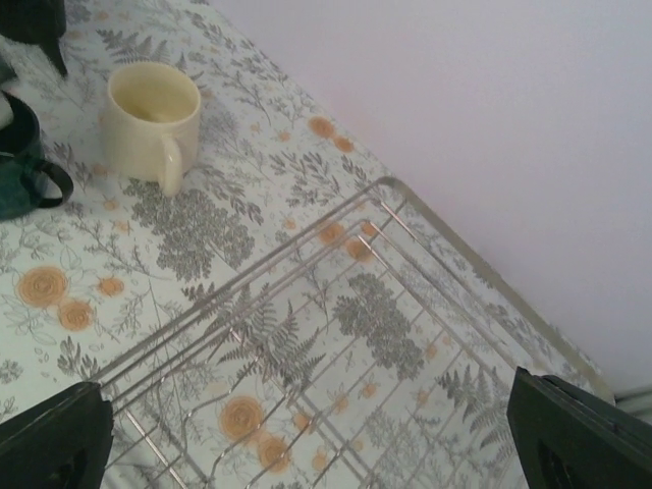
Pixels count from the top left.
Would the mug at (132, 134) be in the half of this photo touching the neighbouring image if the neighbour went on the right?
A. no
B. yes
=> A. no
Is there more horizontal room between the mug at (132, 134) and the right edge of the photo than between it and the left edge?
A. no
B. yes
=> B. yes
